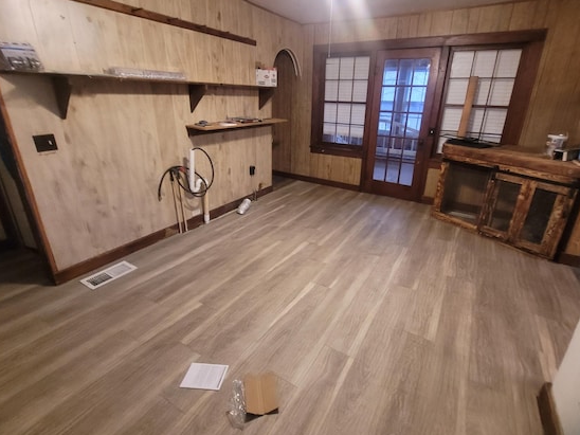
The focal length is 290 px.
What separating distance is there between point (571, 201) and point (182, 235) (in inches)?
147

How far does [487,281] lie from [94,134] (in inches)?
136

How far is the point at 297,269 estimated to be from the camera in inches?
102

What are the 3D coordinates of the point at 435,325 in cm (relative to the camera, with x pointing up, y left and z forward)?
(-73, -98, 195)

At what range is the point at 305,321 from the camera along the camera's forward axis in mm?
1981

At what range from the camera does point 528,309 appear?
2106 mm

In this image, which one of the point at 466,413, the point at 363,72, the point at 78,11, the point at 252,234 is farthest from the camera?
the point at 363,72

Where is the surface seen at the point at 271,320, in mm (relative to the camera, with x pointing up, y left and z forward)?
(-700, 125, 1987)

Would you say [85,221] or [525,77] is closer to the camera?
[85,221]

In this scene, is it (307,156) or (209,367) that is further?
(307,156)

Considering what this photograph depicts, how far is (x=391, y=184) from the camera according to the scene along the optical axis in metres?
4.53

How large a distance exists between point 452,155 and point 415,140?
2.62 feet

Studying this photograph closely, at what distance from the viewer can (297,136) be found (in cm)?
518

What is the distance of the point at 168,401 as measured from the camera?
145cm

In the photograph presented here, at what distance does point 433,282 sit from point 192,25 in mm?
3263

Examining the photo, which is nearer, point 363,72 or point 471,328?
point 471,328

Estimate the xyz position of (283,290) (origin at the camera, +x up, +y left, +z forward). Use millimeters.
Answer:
(-575, 53, 2295)

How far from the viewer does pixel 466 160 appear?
11.0 feet

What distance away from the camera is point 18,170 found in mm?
1983

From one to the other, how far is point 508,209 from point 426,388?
2473 mm

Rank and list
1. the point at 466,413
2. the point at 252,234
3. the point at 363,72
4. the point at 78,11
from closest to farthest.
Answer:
the point at 466,413, the point at 78,11, the point at 252,234, the point at 363,72

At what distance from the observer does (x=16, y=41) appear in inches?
71.9

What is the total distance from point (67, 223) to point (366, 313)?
7.79 feet
